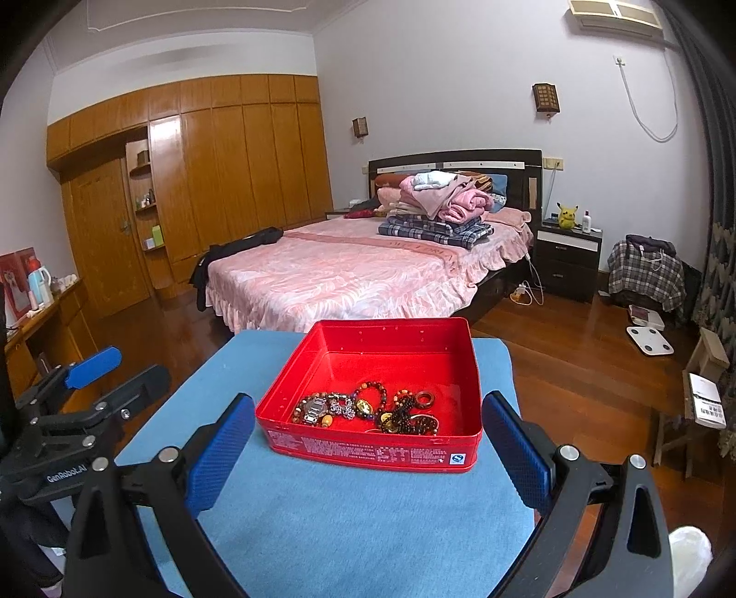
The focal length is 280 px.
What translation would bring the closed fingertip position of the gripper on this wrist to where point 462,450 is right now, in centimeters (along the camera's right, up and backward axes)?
(8.8, -9.2, -10.5)

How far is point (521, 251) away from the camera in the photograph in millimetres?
1657

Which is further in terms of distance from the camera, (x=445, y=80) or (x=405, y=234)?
(x=445, y=80)

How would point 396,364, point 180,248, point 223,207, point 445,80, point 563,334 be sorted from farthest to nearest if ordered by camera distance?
point 223,207 > point 180,248 > point 445,80 > point 563,334 > point 396,364

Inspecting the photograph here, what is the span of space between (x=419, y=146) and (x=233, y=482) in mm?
2894

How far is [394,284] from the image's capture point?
3.201 feet

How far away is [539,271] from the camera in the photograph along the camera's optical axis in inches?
65.78

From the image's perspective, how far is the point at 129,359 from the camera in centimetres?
157.3

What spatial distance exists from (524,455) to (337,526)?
0.229 metres

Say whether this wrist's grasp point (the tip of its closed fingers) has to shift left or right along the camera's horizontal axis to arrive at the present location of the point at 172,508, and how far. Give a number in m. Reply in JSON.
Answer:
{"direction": "left", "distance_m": 0.049}

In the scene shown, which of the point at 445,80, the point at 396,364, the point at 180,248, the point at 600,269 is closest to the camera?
the point at 396,364

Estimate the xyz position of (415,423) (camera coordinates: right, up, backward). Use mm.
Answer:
(57, -130, -317)

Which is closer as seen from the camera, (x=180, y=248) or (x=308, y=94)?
(x=180, y=248)

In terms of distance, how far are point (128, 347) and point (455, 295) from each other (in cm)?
249.0

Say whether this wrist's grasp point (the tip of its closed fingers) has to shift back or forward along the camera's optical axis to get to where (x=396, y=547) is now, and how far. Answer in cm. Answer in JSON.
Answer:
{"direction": "forward", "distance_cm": 6.1}

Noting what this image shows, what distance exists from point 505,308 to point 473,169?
130.4cm

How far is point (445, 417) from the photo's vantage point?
0.333 m

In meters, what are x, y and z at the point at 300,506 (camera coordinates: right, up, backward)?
(-0.070, -0.199, -0.237)

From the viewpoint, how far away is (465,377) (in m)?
0.362

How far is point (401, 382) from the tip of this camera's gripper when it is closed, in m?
0.285

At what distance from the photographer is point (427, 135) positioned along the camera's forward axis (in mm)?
2276

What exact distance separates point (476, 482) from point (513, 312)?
4.956 ft

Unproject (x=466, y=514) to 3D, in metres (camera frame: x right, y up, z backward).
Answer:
(0.094, -0.192, -0.210)

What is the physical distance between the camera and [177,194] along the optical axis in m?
2.302

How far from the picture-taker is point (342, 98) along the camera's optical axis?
2.758 m

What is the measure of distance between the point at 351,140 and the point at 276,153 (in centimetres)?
93.0
